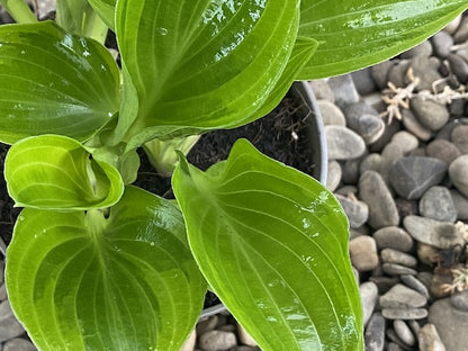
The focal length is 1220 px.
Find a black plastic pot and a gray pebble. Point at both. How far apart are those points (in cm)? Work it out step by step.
Black plastic pot: pixel (309, 128), depth ≈ 59.0 cm
Gray pebble: pixel (416, 174), depth ≈ 64.0 cm
Difference in the image plane ≈ 7.0 cm
Depth difference = 64.0 - 59.0 = 5.0 cm
Straight-line distance = √(difference in the image plane² + depth difference²) = √(7.0² + 5.0²) = 8.6 cm
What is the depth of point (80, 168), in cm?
48.3
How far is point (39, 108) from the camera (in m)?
0.494
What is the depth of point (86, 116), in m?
0.504
